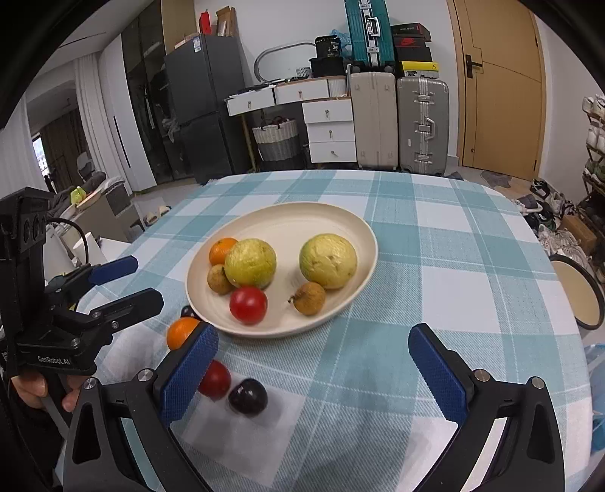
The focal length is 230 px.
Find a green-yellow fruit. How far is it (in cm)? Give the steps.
Pixel: (328, 258)
Edges: (302, 247), (354, 273)
Apparent size = √((354 − 302)² + (273 − 247)²) = 58 px
Actual size ≈ 5.0 cm
Distance = focal length × actual size / apparent size = 230 × 5.0 / 58 = 19.8 cm
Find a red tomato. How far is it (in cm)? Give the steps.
Pixel: (248, 301)
Edges: (248, 286), (248, 324)
Apparent size = 324 − 286 = 38 px
Actual size ≈ 3.3 cm
Distance = focal length × actual size / apparent size = 230 × 3.3 / 38 = 20.0 cm
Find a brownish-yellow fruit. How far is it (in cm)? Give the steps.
Pixel: (309, 298)
Edges: (299, 311), (320, 285)
Apparent size = √((320 − 299)² + (311 − 285)²) = 33 px
Actual size ≈ 2.8 cm
Distance = focal length × actual size / apparent size = 230 × 2.8 / 33 = 19.5 cm
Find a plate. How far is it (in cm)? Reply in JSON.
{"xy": [286, 226], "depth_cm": 31.0}
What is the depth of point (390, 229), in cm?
28.9
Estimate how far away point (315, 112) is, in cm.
155.5
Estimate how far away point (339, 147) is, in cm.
173.6
